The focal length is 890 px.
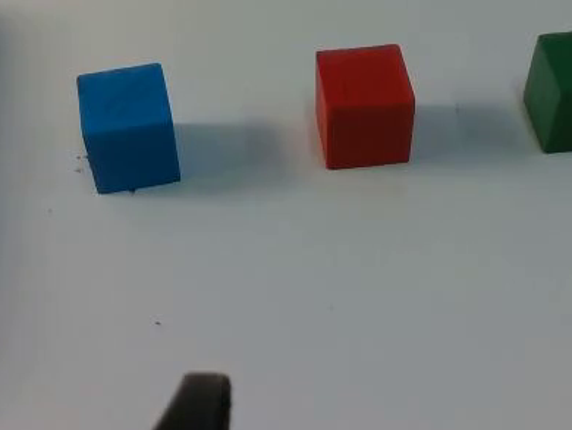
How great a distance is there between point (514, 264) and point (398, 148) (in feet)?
0.307

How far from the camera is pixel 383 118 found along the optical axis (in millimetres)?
498

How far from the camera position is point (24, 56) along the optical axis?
0.605 meters

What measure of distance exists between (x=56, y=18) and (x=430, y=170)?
0.957 ft

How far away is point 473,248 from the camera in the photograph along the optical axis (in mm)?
490

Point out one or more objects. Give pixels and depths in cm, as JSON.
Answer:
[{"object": "red cube", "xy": [364, 106], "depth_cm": 49.1}]

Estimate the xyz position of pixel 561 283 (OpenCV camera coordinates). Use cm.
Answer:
(14.3, 3.6, 47.3)

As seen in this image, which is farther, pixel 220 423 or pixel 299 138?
pixel 299 138

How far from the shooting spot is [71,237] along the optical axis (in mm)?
503

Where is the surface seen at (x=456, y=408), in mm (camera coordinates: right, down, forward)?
(81, 92, 429)

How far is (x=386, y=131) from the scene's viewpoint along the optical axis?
19.95 inches

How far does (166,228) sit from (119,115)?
0.069 m

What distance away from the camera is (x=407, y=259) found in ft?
1.597

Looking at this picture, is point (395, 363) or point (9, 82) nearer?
point (395, 363)

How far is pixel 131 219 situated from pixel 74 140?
0.255ft

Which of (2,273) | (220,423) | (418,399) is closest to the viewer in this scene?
(220,423)

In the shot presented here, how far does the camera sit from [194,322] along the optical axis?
0.464 meters

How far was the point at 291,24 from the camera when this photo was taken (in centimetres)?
62.1
